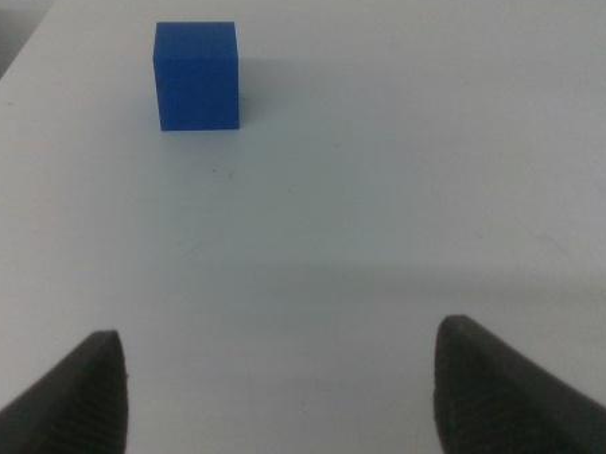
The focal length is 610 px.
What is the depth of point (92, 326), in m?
0.27
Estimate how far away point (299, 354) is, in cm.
26.0
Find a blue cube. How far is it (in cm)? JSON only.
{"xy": [197, 74], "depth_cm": 36.8}
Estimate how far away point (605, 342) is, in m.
0.27
